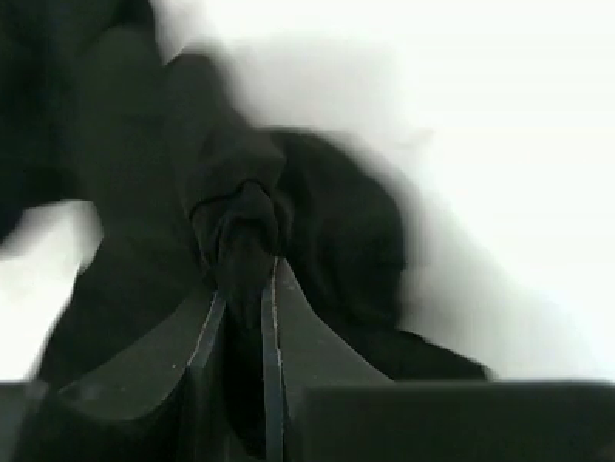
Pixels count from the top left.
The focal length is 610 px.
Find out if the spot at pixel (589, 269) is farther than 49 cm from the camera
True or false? False
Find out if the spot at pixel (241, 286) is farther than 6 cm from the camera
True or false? True
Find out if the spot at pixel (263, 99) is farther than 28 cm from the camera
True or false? True
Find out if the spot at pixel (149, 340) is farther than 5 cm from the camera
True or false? True
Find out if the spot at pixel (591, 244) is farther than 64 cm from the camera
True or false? False
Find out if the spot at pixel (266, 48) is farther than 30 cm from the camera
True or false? True
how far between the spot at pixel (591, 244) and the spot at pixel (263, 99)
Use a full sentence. The vector from the spot at pixel (591, 244) to the spot at pixel (263, 99) has a length of 22.8 cm.
